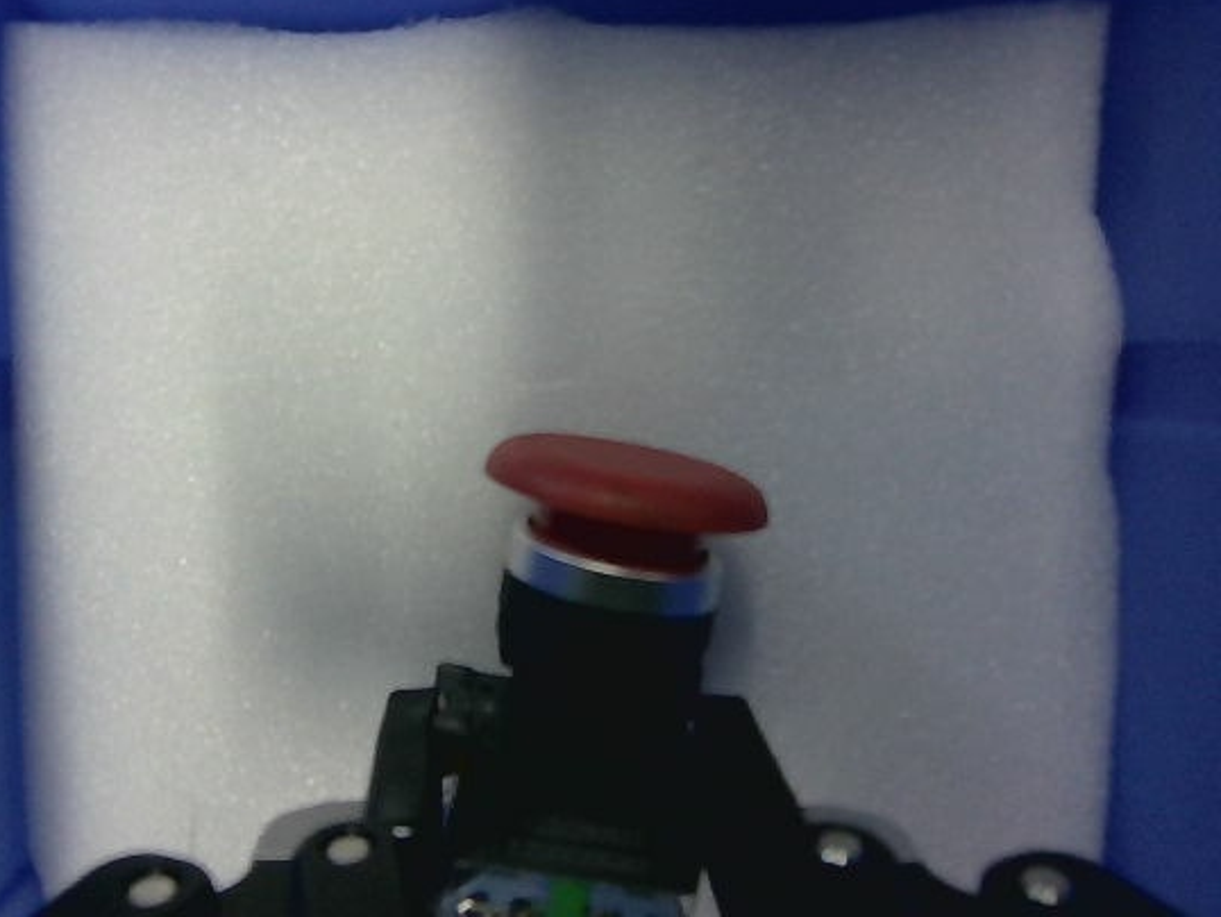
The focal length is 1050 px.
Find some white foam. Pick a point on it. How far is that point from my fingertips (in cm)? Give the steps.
Where the fingertips would meet: pixel (582, 754), depth ~ 16.0 cm
White foam: pixel (450, 282), depth ~ 16.6 cm
Ahead = object depth - fingertip depth = 16.6 - 16.0 = 0.6 cm
Right of the fingertips ~ -2.0 cm
Down from the fingertips ~ -7.2 cm
Straight-line distance = sqrt(ahead**2 + right**2 + down**2) = sqrt(0.6**2 + (-2.0)**2 + (-7.2)**2) = 7.5 cm
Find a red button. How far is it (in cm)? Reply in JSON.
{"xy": [625, 486], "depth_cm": 13.7}
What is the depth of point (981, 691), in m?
0.164
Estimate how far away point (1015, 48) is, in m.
0.160
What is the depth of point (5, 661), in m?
0.166
